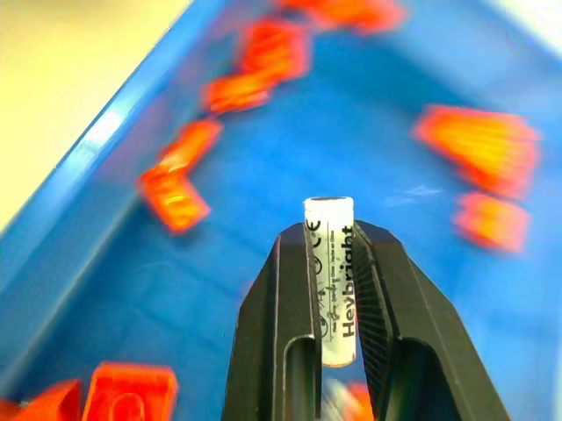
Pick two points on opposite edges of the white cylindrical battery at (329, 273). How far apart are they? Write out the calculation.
True size ≈ 4.6 cm
Endpoints: (328, 198), (332, 367)
Size in the image = sqrt((332 - 328)^2 + (367 - 198)^2) = 169 px
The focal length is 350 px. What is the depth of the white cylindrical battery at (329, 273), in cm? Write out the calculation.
Depth = focal length * true size / size in the image = 350 * 4.6 / 169 = 9.5 cm
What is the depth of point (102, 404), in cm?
12.8
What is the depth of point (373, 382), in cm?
6.8
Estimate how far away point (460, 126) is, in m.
0.241
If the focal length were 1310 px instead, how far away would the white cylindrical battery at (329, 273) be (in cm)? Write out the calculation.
Depth = focal length * true size / size in the image = 1310 * 4.6 / 169 = 35.7 cm
